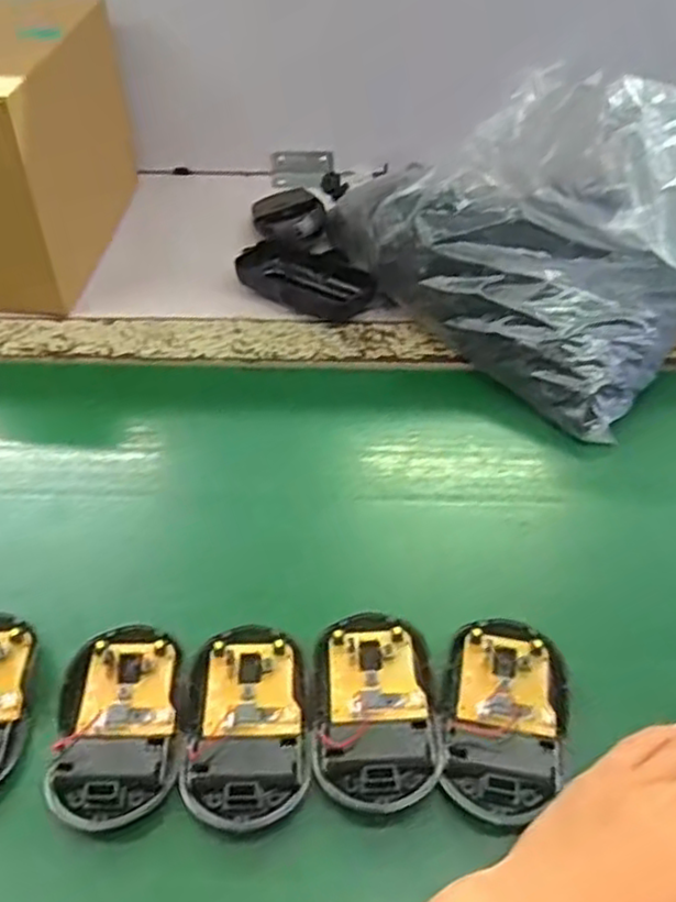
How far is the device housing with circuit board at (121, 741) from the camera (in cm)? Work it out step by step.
Edges: (140, 625), (100, 833)
True span ≈ 10.0 cm
Span in pixels = √((140 - 100)² + (833 - 625)²) = 212 px
Focal length ≈ 760 px
Distance from the camera = focal length · true span / span in pixels = 760 · 10.0 / 212 = 35.8 cm
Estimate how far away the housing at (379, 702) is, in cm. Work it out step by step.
Edges: (379, 613), (377, 815)
True span ≈ 9.7 cm
Span in pixels = √((379 - 377)² + (815 - 613)²) = 202 px
Distance from the camera = focal length · true span / span in pixels = 760 · 9.7 / 202 = 36.5 cm
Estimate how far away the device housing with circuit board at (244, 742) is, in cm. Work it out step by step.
Edges: (244, 626), (244, 834)
True span ≈ 9.9 cm
Span in pixels = 834 - 626 = 208 px
Distance from the camera = focal length · true span / span in pixels = 760 · 9.9 / 208 = 36.2 cm
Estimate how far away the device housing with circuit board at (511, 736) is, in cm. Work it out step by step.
Edges: (513, 620), (500, 828)
True span ≈ 9.8 cm
Span in pixels = √((513 - 500)² + (828 - 620)²) = 208 px
Distance from the camera = focal length · true span / span in pixels = 760 · 9.8 / 208 = 35.8 cm
